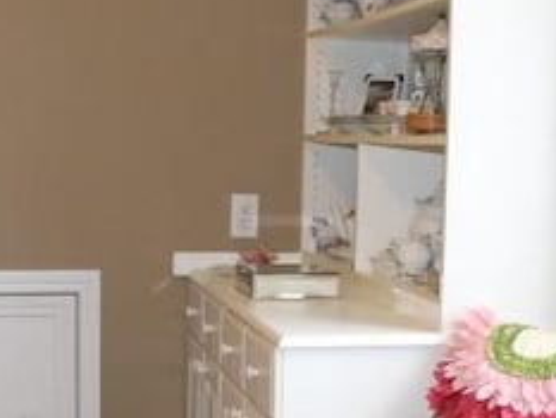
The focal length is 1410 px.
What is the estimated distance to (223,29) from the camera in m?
4.21

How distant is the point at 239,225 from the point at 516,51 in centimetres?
151

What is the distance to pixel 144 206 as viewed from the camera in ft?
13.7

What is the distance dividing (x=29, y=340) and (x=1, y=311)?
120 millimetres

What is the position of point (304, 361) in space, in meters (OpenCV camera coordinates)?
(0.05, 0.31, 2.88)

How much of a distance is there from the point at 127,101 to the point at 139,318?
646mm

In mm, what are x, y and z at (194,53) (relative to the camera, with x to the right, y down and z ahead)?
(-248, -460, 4199)

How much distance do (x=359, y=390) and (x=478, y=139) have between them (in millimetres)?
575

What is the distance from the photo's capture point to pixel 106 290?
4.18 m

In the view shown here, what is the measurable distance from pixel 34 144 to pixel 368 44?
103 cm

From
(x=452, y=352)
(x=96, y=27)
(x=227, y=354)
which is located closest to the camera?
(x=452, y=352)

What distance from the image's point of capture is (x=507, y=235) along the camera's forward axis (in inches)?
116

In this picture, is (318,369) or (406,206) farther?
(406,206)

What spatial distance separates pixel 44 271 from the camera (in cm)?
414

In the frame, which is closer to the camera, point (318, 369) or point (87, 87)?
point (318, 369)

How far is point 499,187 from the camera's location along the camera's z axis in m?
2.93

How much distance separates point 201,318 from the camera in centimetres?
392

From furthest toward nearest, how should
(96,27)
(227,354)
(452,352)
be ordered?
(96,27), (227,354), (452,352)

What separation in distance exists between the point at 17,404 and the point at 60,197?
0.64 meters

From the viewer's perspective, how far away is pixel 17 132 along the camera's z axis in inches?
162

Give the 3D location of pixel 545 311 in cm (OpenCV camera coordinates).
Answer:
(57, 22, 299)

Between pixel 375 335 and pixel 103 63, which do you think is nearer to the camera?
pixel 375 335

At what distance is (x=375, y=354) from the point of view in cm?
292
